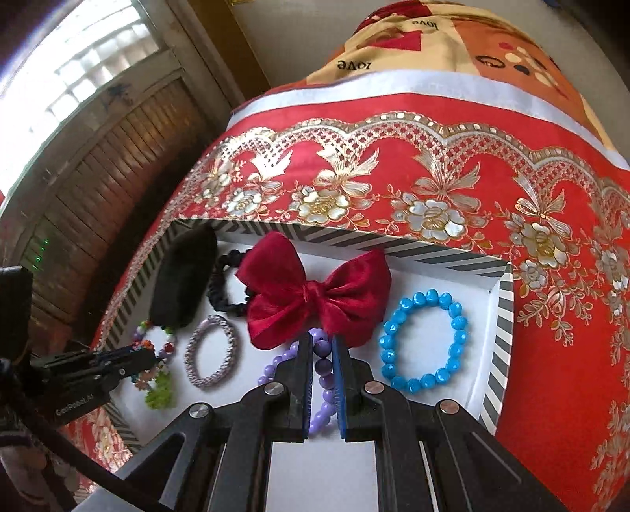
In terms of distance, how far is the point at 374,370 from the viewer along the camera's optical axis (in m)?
0.141

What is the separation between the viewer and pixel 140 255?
12.40 inches

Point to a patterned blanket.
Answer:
(453, 47)

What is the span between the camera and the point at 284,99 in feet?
0.977

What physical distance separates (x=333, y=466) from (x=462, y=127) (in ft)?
1.048

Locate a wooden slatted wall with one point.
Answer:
[98,166]

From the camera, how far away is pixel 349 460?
0.383 ft

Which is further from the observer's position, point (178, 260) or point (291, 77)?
point (291, 77)

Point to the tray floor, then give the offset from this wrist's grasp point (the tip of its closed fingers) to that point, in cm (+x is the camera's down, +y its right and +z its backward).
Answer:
[315,464], offset (7.9, -0.2, 0.9)

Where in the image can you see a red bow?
(315, 295)

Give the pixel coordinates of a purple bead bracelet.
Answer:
(327, 388)

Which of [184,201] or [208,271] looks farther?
[184,201]

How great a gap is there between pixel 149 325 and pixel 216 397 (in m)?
0.131

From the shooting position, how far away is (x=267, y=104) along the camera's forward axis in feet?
1.024

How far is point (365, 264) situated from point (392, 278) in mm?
28

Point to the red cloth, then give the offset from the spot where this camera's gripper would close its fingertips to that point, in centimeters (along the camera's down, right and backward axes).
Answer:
(393, 178), offset (-13.7, 7.5, -8.8)

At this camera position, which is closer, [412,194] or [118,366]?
[118,366]

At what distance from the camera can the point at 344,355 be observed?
9.8cm

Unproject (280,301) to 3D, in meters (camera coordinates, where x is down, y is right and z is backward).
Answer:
(0.014, -0.025, -0.162)

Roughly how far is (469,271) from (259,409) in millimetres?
140

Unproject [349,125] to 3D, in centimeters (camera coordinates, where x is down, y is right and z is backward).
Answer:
(-18.2, 3.8, -24.3)

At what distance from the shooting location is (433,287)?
153 millimetres

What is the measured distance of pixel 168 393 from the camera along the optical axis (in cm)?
16.8
